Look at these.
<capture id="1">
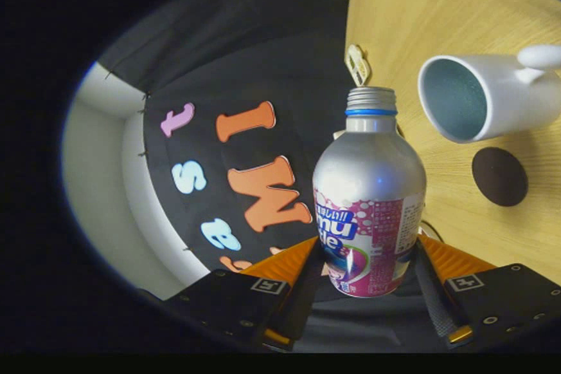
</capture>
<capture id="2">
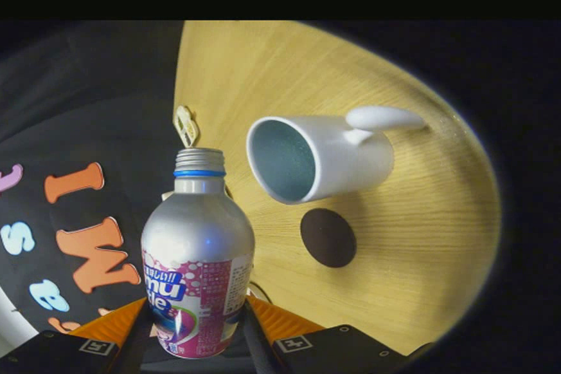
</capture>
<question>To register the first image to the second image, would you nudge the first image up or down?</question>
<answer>Down</answer>
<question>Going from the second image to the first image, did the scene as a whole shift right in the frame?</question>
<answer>Yes</answer>
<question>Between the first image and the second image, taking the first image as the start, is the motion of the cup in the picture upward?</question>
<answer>No</answer>
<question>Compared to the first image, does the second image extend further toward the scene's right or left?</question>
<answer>Right</answer>
